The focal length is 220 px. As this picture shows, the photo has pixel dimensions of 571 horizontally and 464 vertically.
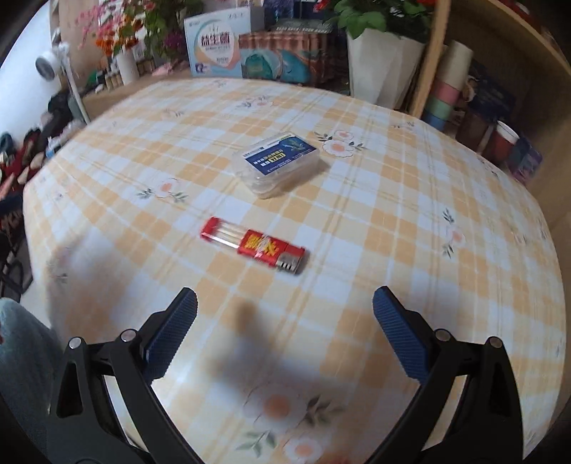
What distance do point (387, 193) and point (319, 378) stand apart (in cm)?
18.7

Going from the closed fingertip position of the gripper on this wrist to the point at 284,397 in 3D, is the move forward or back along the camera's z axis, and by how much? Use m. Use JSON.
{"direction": "back", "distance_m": 0.019}

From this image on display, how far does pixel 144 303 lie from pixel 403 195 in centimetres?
27.1

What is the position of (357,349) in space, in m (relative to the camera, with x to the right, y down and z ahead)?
(0.049, 0.083, 0.129)

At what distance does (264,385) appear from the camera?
115 millimetres

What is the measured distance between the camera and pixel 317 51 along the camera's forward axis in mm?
369

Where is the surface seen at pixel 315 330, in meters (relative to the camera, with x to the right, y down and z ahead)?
(0.020, 0.069, 0.138)

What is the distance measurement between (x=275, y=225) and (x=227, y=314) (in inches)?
3.32

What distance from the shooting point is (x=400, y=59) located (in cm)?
28.9

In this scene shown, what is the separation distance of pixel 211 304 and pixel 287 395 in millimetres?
84

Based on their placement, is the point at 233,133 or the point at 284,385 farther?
the point at 233,133

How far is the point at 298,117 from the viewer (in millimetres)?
306

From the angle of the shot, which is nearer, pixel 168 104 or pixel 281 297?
pixel 281 297

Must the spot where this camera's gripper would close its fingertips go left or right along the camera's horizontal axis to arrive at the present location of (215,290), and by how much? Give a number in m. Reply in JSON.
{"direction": "left", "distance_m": 0.053}

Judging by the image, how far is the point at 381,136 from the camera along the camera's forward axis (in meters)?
0.288

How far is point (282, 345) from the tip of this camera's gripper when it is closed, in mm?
41

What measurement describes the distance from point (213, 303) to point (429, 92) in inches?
20.31

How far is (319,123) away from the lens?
29.6cm

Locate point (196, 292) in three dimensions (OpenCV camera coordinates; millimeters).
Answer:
(-67, 47, 150)

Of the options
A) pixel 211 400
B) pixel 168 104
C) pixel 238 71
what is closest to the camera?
pixel 211 400

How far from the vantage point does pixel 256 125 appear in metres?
0.289

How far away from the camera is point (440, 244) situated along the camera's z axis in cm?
18.0

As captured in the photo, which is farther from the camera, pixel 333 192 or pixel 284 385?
pixel 333 192

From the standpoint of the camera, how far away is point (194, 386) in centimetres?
11.0

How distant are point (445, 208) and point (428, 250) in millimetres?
77

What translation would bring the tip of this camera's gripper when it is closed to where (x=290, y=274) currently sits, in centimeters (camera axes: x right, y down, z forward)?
(0.2, -0.3, 3.3)

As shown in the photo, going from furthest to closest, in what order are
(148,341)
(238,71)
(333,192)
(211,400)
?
(238,71) > (333,192) > (211,400) > (148,341)
